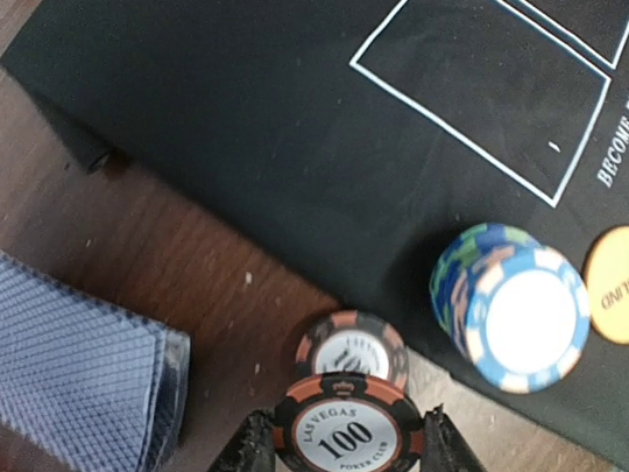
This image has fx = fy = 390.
[request] Distance from the point at (387, 92) to the point at (453, 396)? Report lengths in centimetres. Answer in JSON.
[reply] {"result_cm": 11.8}
[request] how far away is the point at (344, 448) from the camera in this shot
Report lengths in centimetres. Answer in JSON.
[reply] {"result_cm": 8.7}
[request] Checking: how far is the point at (549, 438) from my camera right now? Report lengths in centimetres. Answer in JSON.
[reply] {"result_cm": 13.1}
